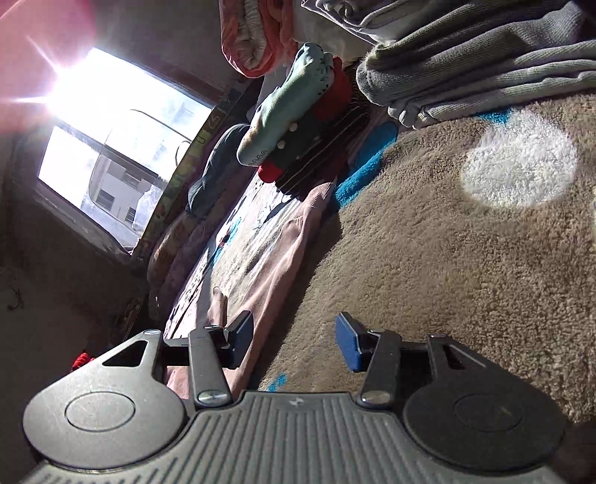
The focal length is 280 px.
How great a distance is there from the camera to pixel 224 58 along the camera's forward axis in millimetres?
1442

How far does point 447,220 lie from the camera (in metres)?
0.130

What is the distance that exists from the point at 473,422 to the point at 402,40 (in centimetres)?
22.8

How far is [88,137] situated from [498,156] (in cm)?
235.1

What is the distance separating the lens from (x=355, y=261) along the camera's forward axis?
187mm

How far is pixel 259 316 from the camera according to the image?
0.264 metres

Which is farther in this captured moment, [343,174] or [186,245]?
[186,245]

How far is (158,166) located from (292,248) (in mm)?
1885

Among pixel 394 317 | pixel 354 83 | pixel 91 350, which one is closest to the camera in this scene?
pixel 394 317

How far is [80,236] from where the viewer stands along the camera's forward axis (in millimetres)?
1608

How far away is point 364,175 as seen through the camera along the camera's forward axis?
9.12 inches

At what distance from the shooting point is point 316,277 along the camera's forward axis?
0.225 metres

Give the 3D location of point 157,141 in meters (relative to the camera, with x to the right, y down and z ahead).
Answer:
(-0.963, -0.775, 1.667)

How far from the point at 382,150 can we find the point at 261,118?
0.670 ft

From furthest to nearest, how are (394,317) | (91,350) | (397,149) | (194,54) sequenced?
(91,350), (194,54), (397,149), (394,317)

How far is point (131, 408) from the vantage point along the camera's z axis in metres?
0.046

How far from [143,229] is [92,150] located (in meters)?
0.768

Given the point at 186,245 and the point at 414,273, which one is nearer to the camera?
the point at 414,273

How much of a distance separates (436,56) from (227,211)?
1252mm

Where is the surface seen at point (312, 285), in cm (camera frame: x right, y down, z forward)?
(1.4, 2.7, 22.5)

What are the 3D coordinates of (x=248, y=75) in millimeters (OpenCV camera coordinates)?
(-147, -558, 743)

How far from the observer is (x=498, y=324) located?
0.082 m

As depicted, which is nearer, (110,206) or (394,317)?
(394,317)
